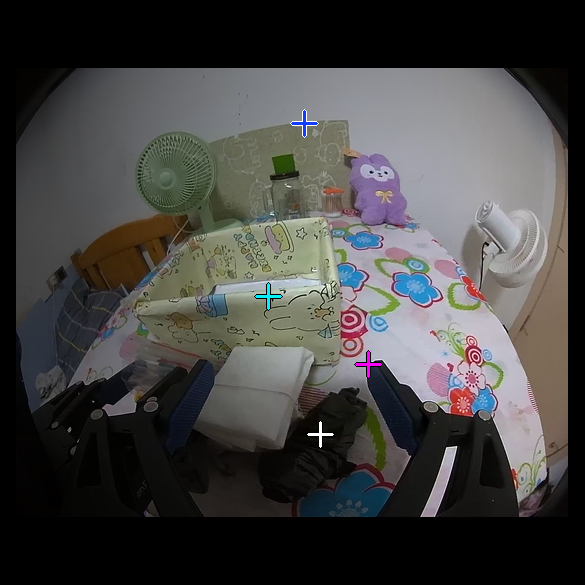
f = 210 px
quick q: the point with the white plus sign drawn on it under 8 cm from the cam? no
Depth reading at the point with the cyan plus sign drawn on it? Somewhere near 14.6 cm.
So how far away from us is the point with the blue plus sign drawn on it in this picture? The point with the blue plus sign drawn on it sits about 42.5 cm away.
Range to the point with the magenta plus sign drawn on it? Roughly 19.6 cm.
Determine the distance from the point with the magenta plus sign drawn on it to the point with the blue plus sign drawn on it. ~60.1 cm
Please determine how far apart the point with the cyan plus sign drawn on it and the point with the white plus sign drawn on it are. They're about 10.4 cm apart.
